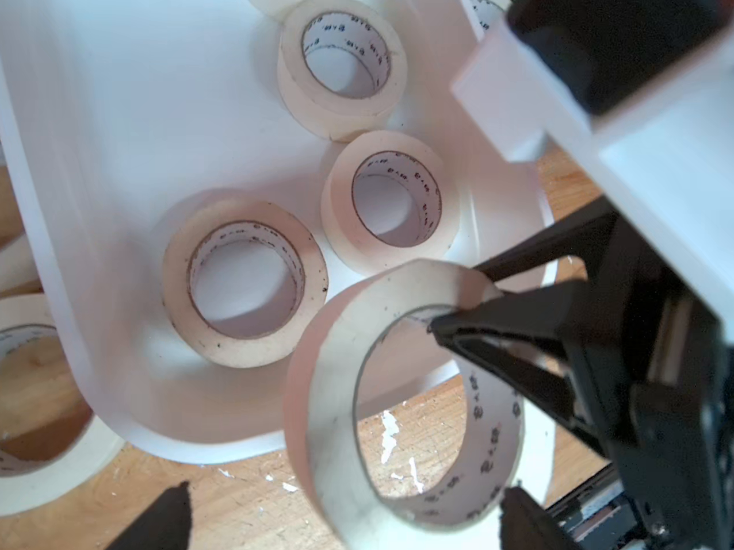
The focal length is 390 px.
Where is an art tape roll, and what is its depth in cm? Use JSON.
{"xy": [331, 22], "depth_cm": 34.4}
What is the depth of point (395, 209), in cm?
35.6
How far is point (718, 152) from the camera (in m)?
0.075
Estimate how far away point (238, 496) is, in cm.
27.7
